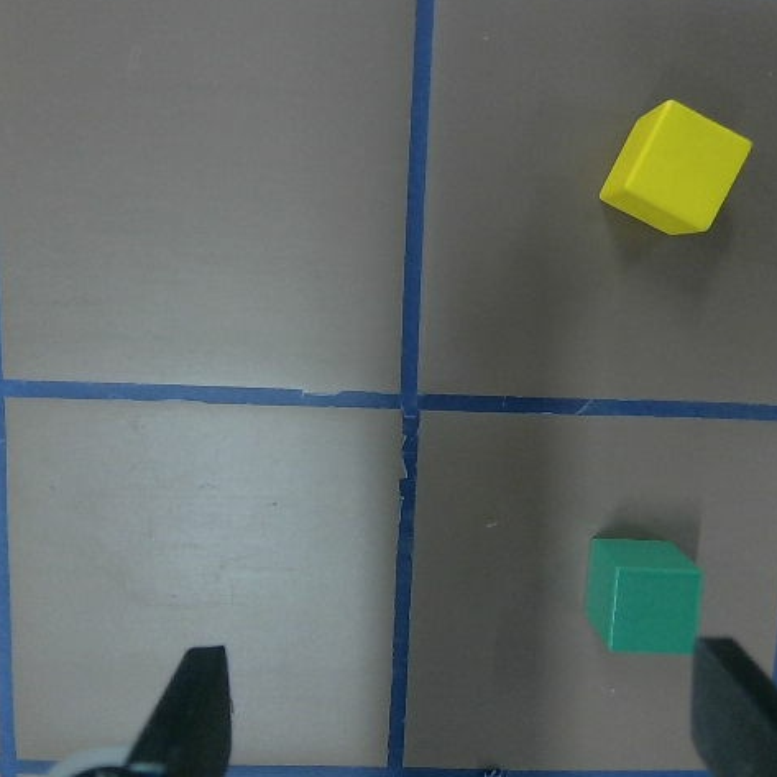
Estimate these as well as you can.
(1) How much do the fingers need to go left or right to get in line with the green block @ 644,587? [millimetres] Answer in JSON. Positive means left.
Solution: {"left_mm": -122}
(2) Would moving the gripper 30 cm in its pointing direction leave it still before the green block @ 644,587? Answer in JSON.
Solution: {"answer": false}
